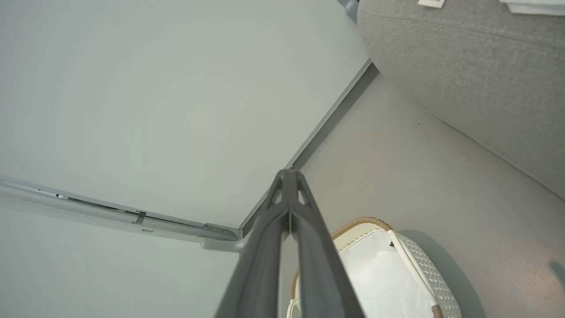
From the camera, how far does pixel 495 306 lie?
1.045 ft

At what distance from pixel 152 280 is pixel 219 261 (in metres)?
0.24

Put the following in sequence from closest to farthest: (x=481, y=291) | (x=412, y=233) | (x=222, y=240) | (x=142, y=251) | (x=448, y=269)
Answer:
(x=481, y=291) < (x=448, y=269) < (x=412, y=233) < (x=142, y=251) < (x=222, y=240)

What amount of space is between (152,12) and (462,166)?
75.7 centimetres

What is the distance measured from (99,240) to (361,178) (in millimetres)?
818

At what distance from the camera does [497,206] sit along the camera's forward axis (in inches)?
14.18

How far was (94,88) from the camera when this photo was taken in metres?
0.55

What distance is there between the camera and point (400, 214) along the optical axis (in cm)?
49.5

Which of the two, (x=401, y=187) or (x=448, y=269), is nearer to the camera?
(x=448, y=269)

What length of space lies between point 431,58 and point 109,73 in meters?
0.69

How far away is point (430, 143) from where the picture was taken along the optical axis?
0.49 metres

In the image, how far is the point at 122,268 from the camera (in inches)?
24.94

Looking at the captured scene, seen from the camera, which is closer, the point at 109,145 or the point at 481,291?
the point at 481,291

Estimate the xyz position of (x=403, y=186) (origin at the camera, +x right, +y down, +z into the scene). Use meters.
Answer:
(0.289, 0.066, 0.513)

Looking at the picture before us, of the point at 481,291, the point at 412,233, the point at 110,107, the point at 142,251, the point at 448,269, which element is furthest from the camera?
the point at 142,251

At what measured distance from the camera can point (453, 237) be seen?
1.306 ft

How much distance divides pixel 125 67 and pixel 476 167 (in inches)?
32.51

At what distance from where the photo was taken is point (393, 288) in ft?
1.33

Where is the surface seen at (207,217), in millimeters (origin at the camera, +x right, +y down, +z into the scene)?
(-319, 252, 930)

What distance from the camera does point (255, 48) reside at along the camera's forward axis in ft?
1.92

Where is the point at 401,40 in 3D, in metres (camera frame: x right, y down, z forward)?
(0.149, -0.147, 0.265)

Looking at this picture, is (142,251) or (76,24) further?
(142,251)

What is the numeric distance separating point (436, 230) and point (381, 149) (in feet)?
0.80
